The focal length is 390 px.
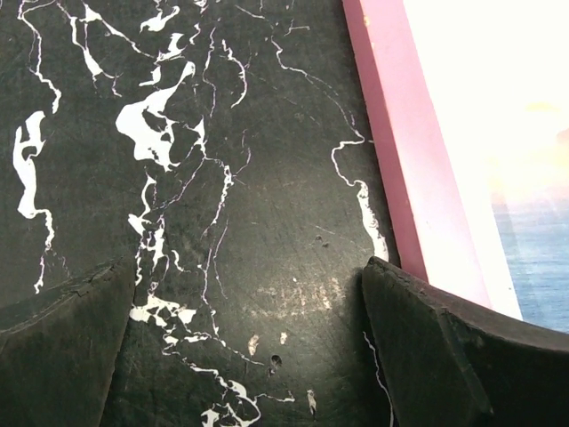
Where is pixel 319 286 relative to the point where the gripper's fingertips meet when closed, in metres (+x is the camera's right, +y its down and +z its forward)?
(0.028, 0.010, 0.004)

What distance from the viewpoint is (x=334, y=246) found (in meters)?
0.159

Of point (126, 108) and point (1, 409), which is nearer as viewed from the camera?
point (1, 409)

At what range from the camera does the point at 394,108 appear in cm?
16.4

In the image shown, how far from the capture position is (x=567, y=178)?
0.169 metres

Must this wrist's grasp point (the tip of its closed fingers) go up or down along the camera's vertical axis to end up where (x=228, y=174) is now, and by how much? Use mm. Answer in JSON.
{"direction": "up", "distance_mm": 36}

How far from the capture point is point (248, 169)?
0.167 m

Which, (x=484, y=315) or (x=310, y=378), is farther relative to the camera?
(x=310, y=378)

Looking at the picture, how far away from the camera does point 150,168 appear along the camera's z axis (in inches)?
6.44

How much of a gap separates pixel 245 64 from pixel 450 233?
12.0 cm

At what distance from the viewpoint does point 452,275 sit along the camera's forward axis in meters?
0.144

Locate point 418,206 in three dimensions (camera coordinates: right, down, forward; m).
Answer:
(0.051, -0.003, 0.151)

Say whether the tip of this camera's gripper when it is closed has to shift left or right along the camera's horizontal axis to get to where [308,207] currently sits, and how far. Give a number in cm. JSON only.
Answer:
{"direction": "right", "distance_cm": 2.4}

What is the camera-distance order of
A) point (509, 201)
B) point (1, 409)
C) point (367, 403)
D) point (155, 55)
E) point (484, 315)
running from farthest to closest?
point (155, 55) → point (509, 201) → point (367, 403) → point (484, 315) → point (1, 409)

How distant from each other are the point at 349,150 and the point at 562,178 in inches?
3.47

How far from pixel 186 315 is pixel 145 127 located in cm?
8.6

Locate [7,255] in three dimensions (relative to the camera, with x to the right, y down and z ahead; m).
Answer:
(-0.111, 0.017, 0.145)

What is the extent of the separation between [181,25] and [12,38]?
0.279 feet

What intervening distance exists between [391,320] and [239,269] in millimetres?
60

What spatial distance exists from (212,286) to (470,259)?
97 mm

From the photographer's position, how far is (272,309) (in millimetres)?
148

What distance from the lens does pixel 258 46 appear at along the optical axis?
0.191 m

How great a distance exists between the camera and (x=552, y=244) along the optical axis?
0.158m

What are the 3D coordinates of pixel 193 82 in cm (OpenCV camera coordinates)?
(-4.4, -6.3, 18.1)

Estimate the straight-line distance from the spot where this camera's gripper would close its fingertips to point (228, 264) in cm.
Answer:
0.9

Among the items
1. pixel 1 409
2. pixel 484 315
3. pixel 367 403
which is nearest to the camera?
pixel 1 409
